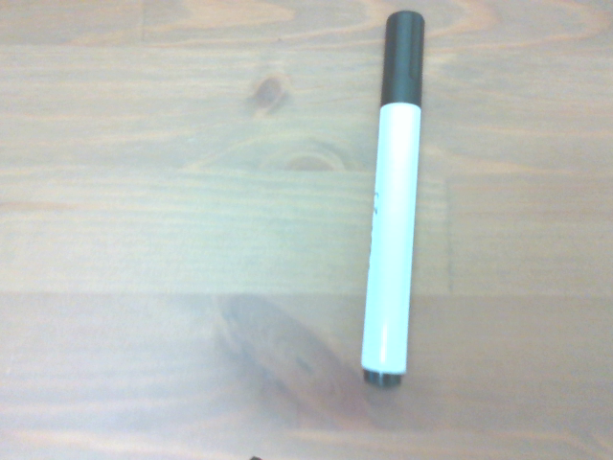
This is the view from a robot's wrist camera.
What depth would a depth sensor at the camera report for point 311,255?
(A) 46.6 centimeters
(B) 101.0 centimeters
(C) 21.5 centimeters
(D) 9.9 centimeters
C
Please tell me the depth of point 593,131 as seen from the camera.
(A) 11.0 centimeters
(B) 5.4 centimeters
(C) 22.4 centimeters
(D) 2.6 centimeters
C
For this image, determine the depth of point 260,303.
(A) 21.2 centimeters
(B) 9.7 centimeters
A
i need the depth for point 320,155
(A) 60.1 centimeters
(B) 13.4 centimeters
(C) 22.1 centimeters
(D) 36.4 centimeters
C
